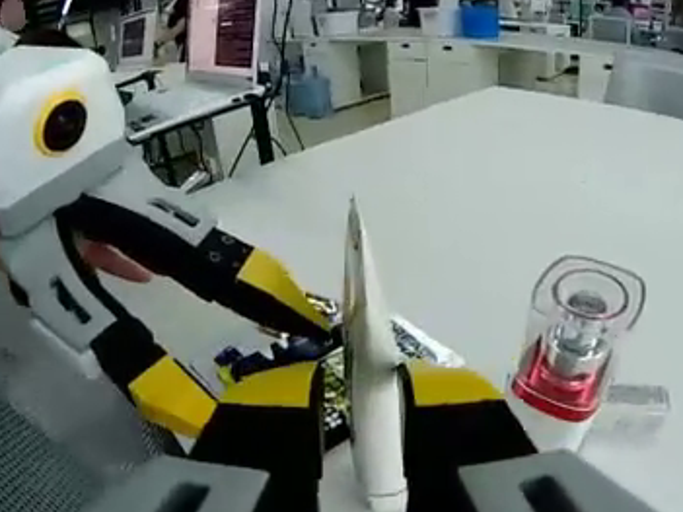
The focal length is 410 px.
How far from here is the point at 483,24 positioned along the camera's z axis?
244.8 centimetres

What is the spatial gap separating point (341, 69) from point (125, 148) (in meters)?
3.801

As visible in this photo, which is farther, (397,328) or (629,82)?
(629,82)

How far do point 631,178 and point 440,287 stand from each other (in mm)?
399

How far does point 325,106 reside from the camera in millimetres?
3606

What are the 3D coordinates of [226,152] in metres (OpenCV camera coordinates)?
(-0.621, -0.536, 2.090)

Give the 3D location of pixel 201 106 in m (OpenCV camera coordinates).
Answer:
(-0.238, -0.242, 0.626)

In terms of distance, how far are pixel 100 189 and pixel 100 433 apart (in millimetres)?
215

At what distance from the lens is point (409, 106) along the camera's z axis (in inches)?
116.47

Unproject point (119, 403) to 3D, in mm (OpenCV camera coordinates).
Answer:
(-182, 130, 291)

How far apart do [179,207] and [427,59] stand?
2901 mm

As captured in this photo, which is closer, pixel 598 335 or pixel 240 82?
pixel 598 335

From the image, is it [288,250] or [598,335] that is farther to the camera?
[288,250]

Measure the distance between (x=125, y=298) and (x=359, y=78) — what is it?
3.783m

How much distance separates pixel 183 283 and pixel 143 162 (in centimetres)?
6.3

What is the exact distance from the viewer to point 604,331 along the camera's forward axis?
114 millimetres

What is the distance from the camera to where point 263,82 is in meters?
0.746

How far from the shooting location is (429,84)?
2.731 m

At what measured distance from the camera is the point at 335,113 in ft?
12.053

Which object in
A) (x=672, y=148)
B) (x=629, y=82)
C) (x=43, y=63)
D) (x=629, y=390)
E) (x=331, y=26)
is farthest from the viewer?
(x=331, y=26)

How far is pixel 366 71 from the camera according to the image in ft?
12.370

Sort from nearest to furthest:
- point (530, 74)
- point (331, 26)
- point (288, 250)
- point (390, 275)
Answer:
point (390, 275)
point (288, 250)
point (530, 74)
point (331, 26)

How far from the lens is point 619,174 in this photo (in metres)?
0.533
